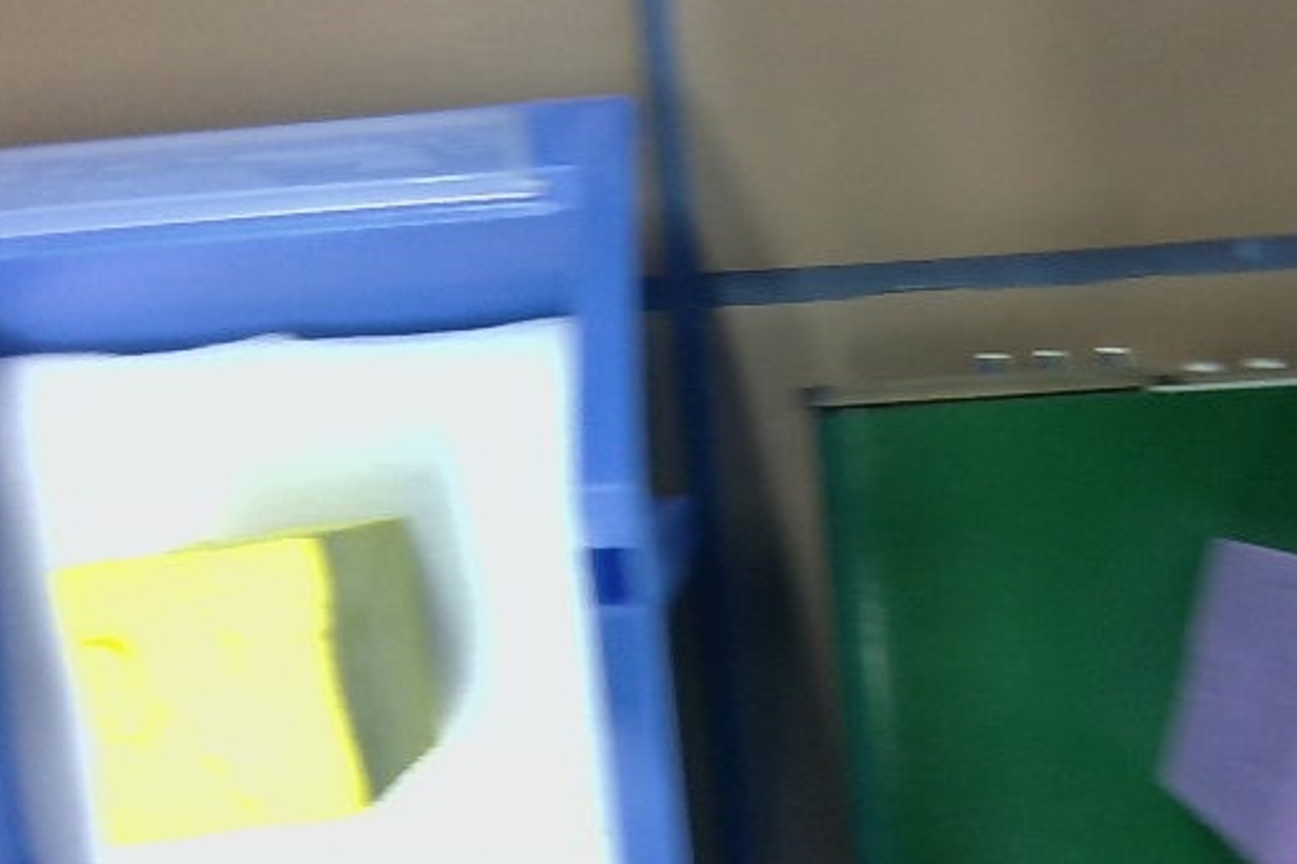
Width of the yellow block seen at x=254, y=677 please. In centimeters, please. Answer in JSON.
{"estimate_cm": 8.0}
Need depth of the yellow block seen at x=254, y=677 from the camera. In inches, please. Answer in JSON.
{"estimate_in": 9.9}
